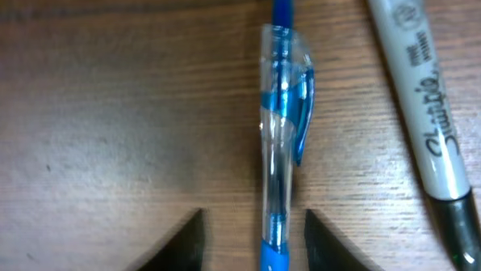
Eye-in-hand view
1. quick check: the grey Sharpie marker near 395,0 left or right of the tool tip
right
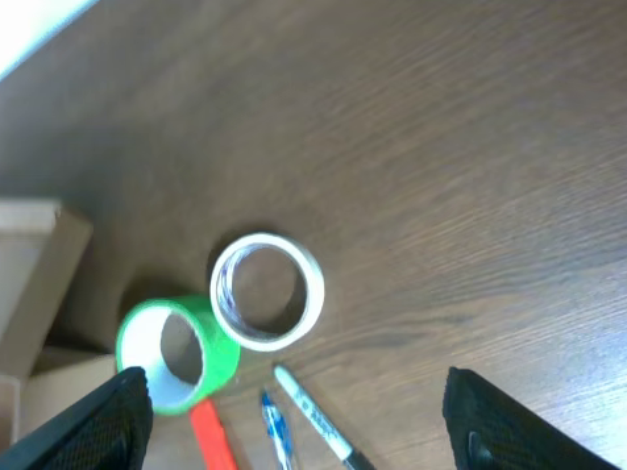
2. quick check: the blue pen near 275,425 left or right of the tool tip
left
